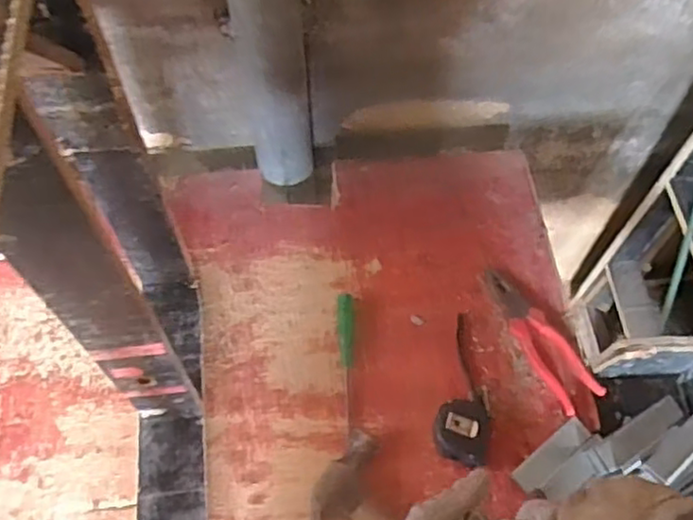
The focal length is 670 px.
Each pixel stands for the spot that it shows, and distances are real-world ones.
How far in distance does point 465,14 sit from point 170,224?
424mm

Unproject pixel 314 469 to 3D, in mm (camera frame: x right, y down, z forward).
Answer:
(-35, 228, 730)

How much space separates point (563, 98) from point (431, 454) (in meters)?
0.54

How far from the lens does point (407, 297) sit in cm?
82.7

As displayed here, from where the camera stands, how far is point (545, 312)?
809mm

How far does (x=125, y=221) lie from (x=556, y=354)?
512 millimetres

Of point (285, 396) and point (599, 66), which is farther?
point (599, 66)

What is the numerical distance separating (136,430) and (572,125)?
746 mm

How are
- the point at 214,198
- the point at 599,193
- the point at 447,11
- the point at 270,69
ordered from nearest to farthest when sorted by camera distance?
1. the point at 270,69
2. the point at 447,11
3. the point at 214,198
4. the point at 599,193

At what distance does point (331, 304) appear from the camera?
0.82m

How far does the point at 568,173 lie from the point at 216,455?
2.448ft

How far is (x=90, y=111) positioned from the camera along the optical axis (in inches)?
20.68

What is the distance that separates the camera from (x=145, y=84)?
0.82 m

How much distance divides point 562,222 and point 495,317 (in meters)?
0.49

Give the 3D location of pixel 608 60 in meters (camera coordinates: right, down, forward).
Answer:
(0.351, -0.267, 0.892)

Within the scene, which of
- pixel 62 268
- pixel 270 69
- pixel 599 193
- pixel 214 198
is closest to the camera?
pixel 62 268

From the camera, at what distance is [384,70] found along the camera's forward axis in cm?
86.6

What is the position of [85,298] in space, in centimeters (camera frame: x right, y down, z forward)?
(-18.2, 2.7, 47.0)

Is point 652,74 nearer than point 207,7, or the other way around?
point 207,7

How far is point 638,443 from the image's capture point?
0.74 metres

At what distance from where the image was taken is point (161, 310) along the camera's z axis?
798 mm

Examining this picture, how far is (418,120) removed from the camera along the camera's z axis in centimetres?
95.6

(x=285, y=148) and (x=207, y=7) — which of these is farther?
(x=285, y=148)
